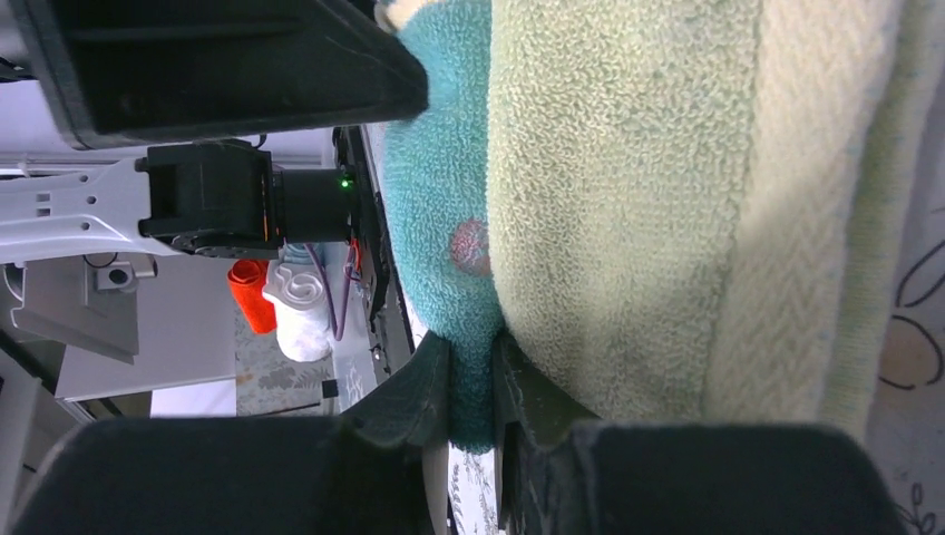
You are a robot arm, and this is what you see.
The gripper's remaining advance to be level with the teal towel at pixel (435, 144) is 2.6 cm.
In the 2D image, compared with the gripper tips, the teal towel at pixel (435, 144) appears higher.
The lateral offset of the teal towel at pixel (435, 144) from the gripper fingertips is 1.0 cm to the left.
